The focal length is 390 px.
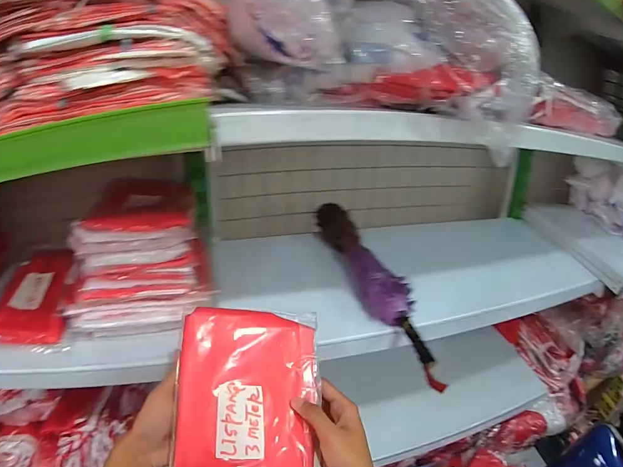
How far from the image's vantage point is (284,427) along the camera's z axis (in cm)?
35.5

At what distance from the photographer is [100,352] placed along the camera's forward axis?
0.456 m

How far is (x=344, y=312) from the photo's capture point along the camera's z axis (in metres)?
0.574

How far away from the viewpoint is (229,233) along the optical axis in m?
0.796

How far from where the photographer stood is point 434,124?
1.363 feet

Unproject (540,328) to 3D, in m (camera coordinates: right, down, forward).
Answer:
(0.768, 0.282, 1.065)

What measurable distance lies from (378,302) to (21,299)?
56.3 centimetres

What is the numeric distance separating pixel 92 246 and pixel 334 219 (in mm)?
476

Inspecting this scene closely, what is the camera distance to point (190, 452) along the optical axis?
0.313m

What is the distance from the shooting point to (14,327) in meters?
0.433

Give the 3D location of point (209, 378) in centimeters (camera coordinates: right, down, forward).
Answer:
(-9.9, 14.7, 35.7)

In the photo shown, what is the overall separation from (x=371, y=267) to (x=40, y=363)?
0.527 meters

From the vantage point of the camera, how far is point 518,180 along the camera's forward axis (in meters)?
1.018

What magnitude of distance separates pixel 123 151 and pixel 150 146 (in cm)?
2.7

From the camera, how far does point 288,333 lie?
0.410 metres

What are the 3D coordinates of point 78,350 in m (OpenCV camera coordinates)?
(-0.319, 0.164, 0.444)
